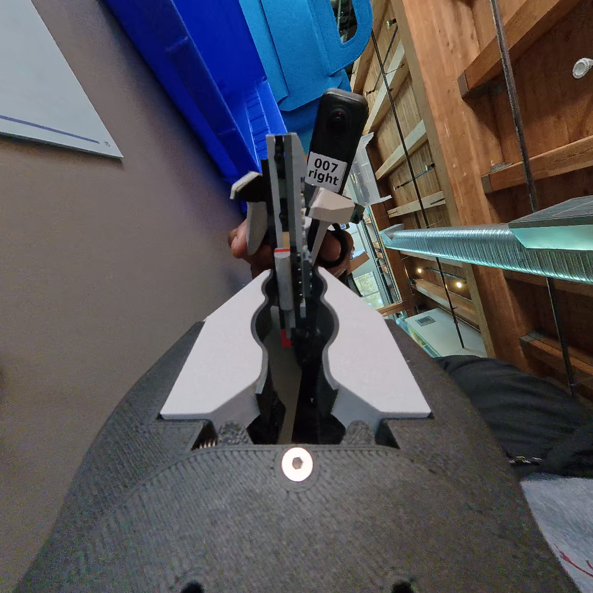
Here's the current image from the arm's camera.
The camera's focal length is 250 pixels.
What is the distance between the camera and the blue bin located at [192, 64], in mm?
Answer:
224 mm.
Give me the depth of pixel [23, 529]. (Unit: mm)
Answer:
Estimated at 64 mm.
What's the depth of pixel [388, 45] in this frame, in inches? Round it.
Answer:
Its depth is about 177 in.
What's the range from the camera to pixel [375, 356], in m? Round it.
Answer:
Roughly 0.08 m from the viewpoint.
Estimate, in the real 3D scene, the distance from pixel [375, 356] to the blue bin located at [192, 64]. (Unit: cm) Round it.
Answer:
Looks like 30 cm.
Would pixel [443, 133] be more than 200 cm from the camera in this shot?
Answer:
yes
